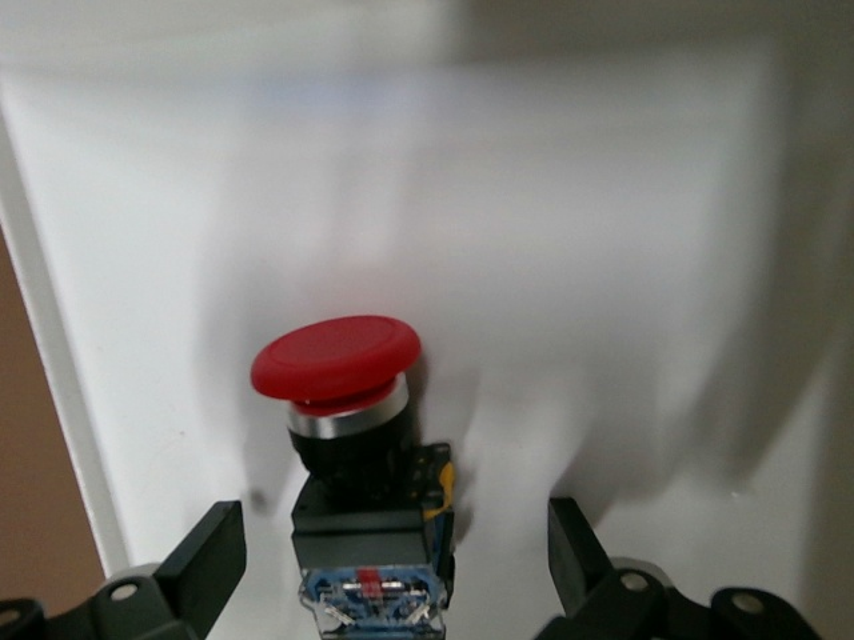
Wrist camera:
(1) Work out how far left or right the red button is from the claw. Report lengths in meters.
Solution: left by 0.009 metres
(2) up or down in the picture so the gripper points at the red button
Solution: up
